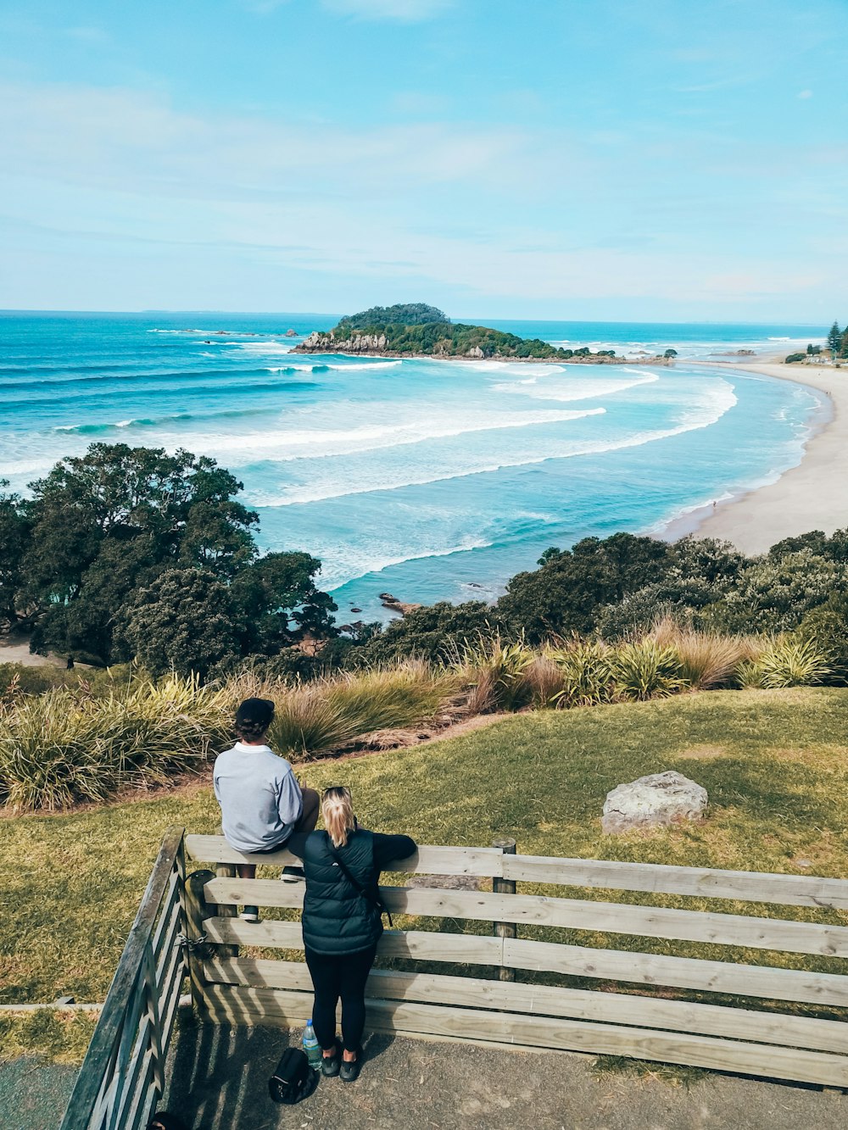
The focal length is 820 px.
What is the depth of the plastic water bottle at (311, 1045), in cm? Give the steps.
Edges: (304, 1027), (319, 1070)
True span: about 25.1 cm
Apparent span = sqrt((319 - 304)^2 + (1070 - 1027)^2) = 46 px
Depth = focal length * true span / apparent span = 820 * 25.1 / 46 = 447.4 cm
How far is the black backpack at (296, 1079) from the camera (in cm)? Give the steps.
Edges: (293, 1047), (293, 1105)
True span: about 30.5 cm
Apparent span = 1105 - 1047 = 58 px
Depth = focal length * true span / apparent span = 820 * 30.5 / 58 = 431.2 cm
